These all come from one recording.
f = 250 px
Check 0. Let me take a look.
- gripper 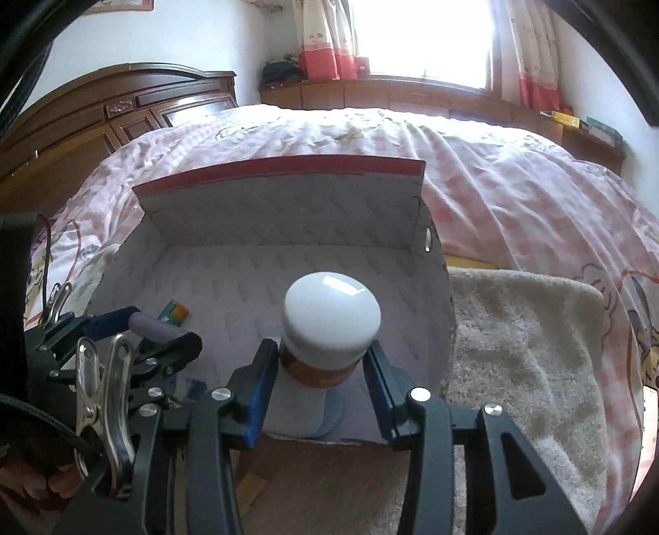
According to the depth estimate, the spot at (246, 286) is 21.0 centimeters from the camera.
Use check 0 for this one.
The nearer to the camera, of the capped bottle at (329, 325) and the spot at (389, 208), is the capped bottle at (329, 325).
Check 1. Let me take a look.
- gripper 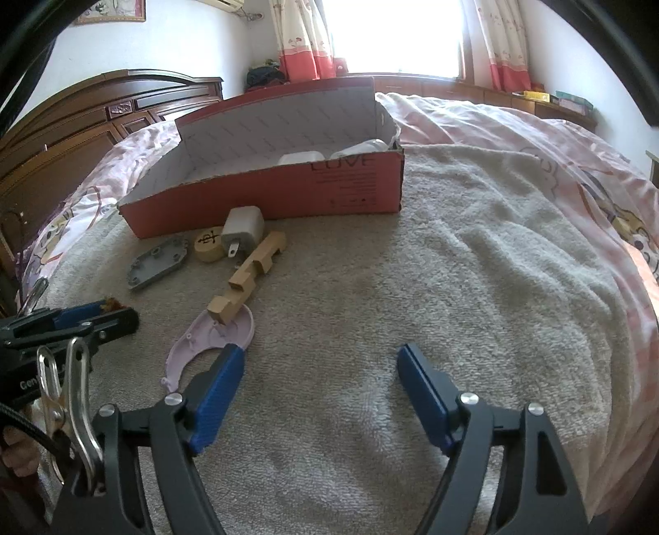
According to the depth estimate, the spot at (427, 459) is 8.0 centimeters from the camera.
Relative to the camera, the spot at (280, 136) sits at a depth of 29.1 centimeters.
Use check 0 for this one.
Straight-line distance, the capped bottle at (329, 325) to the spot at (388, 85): 230.4 centimeters.
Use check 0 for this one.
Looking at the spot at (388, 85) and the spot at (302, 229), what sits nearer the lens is the spot at (302, 229).
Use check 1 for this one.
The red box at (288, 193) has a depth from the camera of 17.8 centimeters.
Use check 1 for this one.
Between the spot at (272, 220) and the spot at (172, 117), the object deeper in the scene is the spot at (172, 117).
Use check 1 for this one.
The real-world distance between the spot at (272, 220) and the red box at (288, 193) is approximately 3.1 centimeters.
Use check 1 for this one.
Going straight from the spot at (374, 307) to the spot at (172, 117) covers 160.9 centimeters.
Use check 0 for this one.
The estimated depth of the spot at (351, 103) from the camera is 177.4 centimeters.
